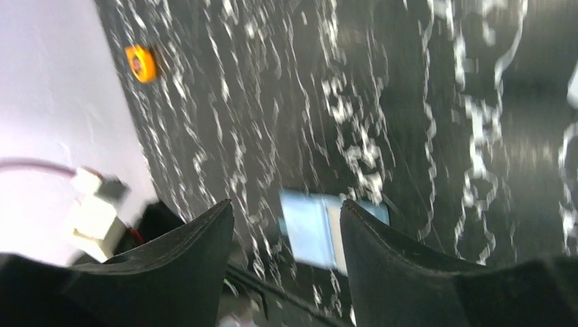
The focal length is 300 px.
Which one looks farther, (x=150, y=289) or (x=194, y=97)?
(x=194, y=97)

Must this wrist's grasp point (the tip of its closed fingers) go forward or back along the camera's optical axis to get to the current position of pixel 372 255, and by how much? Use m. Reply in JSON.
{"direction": "back", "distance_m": 0.059}

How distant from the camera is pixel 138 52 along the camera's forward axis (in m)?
0.522

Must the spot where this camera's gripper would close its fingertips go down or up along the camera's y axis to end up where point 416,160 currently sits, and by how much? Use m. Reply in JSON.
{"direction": "up", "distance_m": 0.025}

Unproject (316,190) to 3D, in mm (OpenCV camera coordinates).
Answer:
(34, 30, 376)

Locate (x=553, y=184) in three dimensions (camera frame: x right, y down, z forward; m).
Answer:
(0.194, 0.013, 0.215)

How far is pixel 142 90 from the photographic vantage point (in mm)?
608

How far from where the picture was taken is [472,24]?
0.701ft

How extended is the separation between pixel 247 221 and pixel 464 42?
40.1 centimetres

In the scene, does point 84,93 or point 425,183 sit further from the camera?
point 84,93

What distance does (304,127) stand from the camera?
0.353 metres

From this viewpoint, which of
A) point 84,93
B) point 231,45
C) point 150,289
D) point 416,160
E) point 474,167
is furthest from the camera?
point 84,93

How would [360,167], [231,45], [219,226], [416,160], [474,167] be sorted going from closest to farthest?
[219,226] < [474,167] < [416,160] < [360,167] < [231,45]

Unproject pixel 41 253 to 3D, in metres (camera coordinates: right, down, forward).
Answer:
(-0.532, 0.187, 0.628)

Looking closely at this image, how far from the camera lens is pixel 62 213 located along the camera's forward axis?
0.642m

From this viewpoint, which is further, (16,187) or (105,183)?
(16,187)

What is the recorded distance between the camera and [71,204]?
25.74 inches

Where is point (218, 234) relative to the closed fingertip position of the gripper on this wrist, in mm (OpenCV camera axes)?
(-26, 7, -35)

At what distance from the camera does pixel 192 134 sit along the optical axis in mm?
532

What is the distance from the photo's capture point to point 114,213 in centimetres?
26.1

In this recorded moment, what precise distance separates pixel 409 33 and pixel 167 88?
435 millimetres

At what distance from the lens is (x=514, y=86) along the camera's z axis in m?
0.210

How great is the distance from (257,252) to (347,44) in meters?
0.382

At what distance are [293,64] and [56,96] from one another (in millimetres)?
556

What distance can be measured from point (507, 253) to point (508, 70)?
0.153 meters

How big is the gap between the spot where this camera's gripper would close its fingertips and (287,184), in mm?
260

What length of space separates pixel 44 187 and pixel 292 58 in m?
0.610
